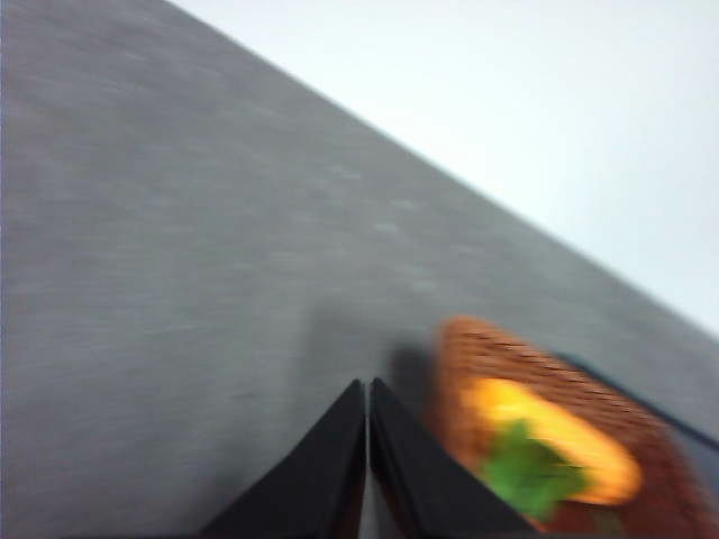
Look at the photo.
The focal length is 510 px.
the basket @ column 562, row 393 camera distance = 13 in
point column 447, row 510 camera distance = 3 in
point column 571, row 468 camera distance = 10 in
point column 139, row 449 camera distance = 8 in
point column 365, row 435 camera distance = 4 in
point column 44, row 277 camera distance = 10 in
